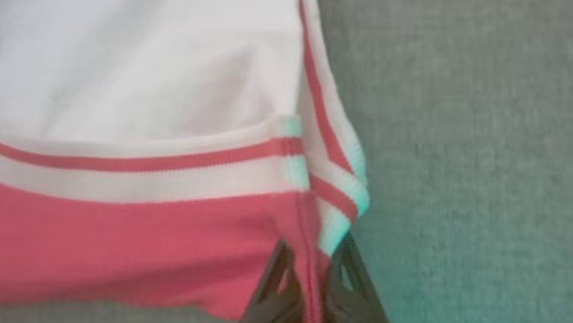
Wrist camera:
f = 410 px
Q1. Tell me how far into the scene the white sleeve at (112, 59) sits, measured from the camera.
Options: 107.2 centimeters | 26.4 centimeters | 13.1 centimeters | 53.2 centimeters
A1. 13.1 centimeters

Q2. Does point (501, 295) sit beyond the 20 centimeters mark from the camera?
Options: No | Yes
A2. No

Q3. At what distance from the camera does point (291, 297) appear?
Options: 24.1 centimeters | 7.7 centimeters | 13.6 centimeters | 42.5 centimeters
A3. 7.7 centimeters

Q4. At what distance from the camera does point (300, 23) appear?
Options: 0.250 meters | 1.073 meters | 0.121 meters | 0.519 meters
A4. 0.121 meters

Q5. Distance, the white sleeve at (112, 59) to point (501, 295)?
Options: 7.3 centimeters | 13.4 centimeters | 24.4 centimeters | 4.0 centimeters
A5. 13.4 centimeters

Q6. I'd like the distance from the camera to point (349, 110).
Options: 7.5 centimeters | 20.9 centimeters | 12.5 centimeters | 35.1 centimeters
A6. 12.5 centimeters

